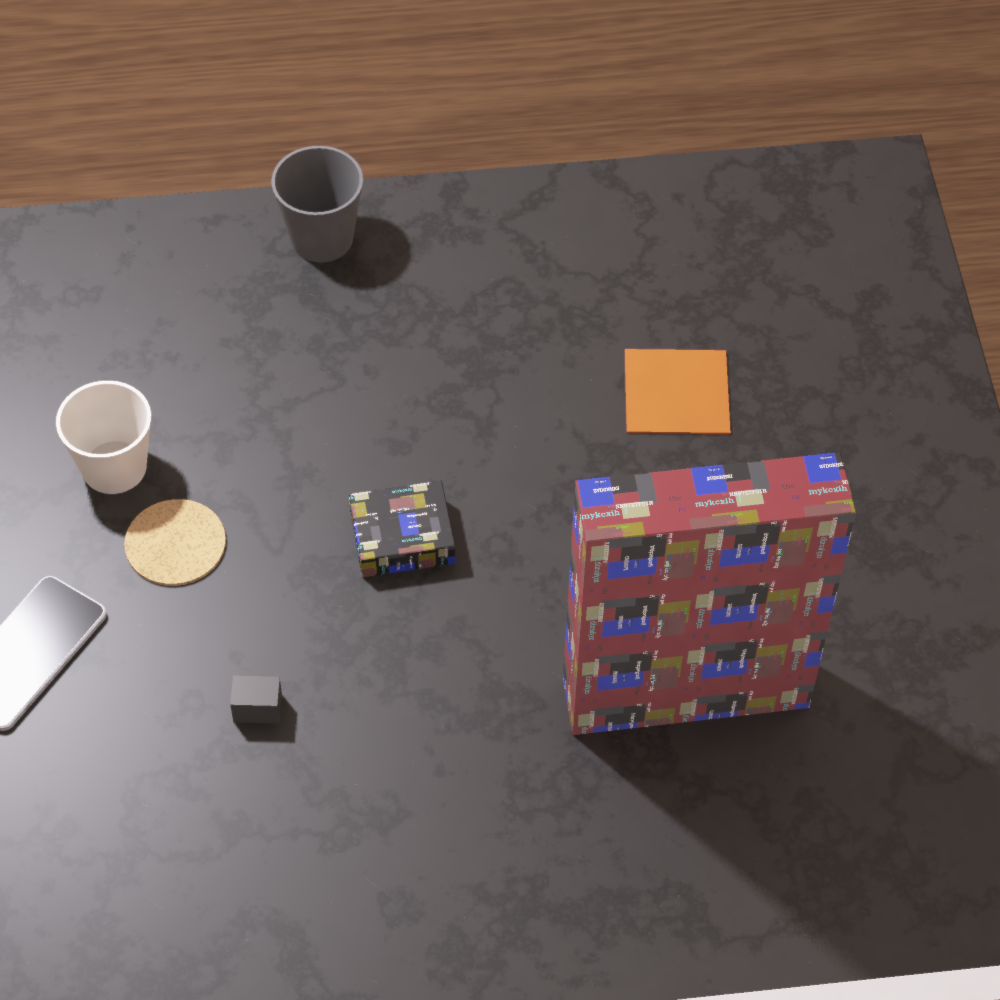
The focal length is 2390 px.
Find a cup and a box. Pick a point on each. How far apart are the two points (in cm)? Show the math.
Cup: at (106, 434), depth ≈ 217.5 cm
Box: at (402, 528), depth ≈ 210.2 cm
Gap in the image plane ≈ 28.6 cm
Depth gap = 217.5 − 210.2 = 7.3 cm
Distance = √(gap in the image plane² + depth gap²) = √(28.6² + 7.3²) = 29.5 cm
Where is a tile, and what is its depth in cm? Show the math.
Location: (676, 391)
Opposite edges: (626, 392), (727, 392)
Apparent size = 727 − 626 = 101 px
Real size ≈ 9.4 cm
Depth = focal length × real size / apparent size = 2390 × 9.4 / 101 = 222.4 cm
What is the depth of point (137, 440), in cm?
209.6
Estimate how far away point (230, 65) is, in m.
3.33
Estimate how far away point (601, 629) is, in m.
1.88
